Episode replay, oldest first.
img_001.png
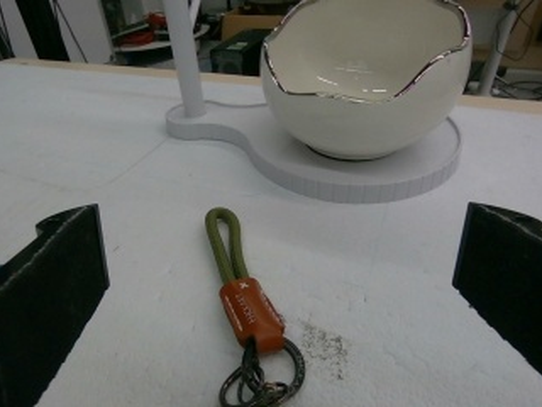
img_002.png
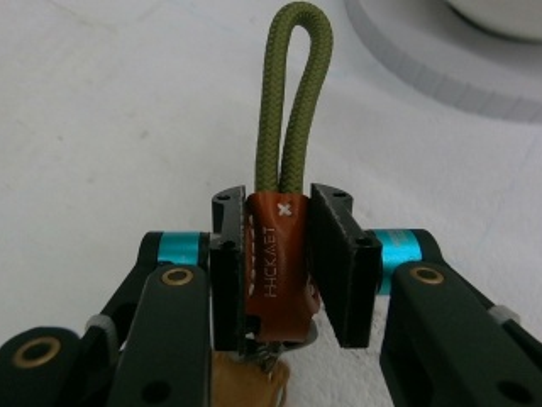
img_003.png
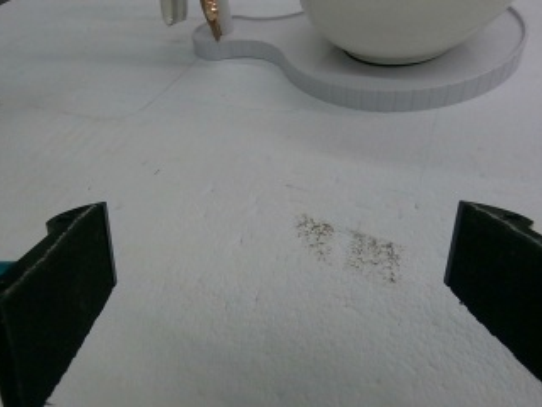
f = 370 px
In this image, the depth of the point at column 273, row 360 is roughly 0.143m.
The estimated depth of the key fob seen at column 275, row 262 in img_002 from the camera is 0.094m.
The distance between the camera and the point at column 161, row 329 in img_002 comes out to 0.054m.
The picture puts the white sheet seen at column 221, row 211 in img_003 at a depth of 0.198m.
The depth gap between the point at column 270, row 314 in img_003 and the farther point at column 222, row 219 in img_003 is 0.039m.
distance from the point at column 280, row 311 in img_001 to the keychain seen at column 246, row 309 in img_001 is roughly 0.024m
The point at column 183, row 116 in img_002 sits 0.178m from the camera.
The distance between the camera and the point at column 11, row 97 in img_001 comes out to 0.453m.
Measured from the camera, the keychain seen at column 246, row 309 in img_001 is 0.169m away.
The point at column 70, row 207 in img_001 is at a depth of 0.259m.
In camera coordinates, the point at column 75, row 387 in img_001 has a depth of 0.155m.
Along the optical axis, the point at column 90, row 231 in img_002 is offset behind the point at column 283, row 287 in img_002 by 0.063m.
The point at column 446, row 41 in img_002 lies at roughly 0.171m from the camera.
